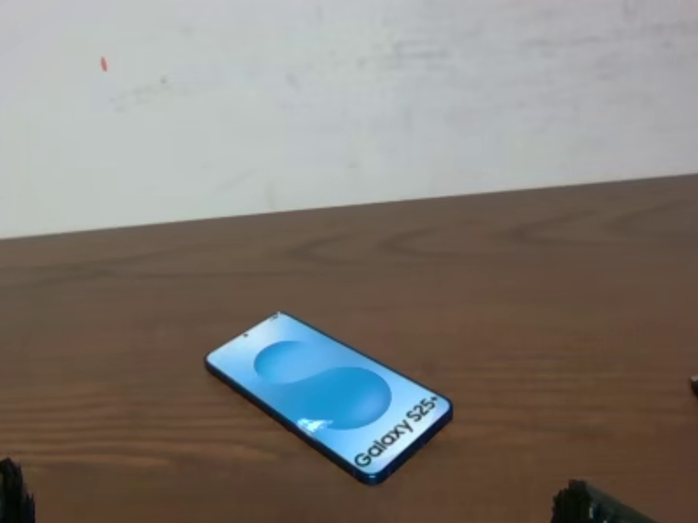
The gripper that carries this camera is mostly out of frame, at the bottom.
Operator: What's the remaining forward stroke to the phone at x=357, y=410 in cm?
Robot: Around 20.4 centimetres
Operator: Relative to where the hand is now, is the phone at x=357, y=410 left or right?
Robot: Right
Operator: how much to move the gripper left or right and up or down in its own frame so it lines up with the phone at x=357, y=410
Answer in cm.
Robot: 4.0 centimetres right, 12.4 centimetres down
